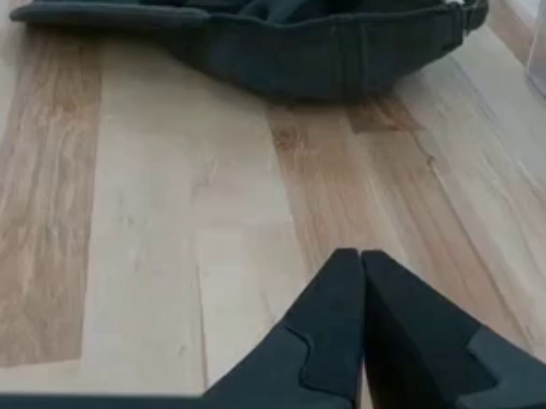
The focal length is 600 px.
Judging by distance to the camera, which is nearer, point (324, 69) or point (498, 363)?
point (498, 363)

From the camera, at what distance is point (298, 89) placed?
315 millimetres

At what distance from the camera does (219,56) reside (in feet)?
1.06

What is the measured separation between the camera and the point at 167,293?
239mm

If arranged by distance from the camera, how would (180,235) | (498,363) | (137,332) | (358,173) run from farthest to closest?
(358,173), (180,235), (137,332), (498,363)

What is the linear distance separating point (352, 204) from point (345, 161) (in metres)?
0.03

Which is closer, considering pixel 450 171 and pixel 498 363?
pixel 498 363

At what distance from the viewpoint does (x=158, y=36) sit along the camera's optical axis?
355mm

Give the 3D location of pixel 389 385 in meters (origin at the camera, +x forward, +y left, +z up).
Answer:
(0.082, -0.016, -0.025)

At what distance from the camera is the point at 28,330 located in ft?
0.74

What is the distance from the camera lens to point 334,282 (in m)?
0.09

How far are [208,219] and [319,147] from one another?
7.5cm

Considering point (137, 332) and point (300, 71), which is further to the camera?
point (300, 71)

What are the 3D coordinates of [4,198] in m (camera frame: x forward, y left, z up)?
(0.272, 0.119, 0.003)

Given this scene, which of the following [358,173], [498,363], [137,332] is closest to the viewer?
[498,363]

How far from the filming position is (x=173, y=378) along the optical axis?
8.43 inches

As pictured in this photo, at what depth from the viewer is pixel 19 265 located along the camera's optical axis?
246mm

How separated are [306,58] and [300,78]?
13 mm

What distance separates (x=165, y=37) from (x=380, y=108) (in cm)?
13.1

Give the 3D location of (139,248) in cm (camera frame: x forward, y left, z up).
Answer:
(25.5, 5.5, -1.8)

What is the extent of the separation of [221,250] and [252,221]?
0.02 metres

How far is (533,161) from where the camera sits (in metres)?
0.31

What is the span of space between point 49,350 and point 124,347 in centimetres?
2.6
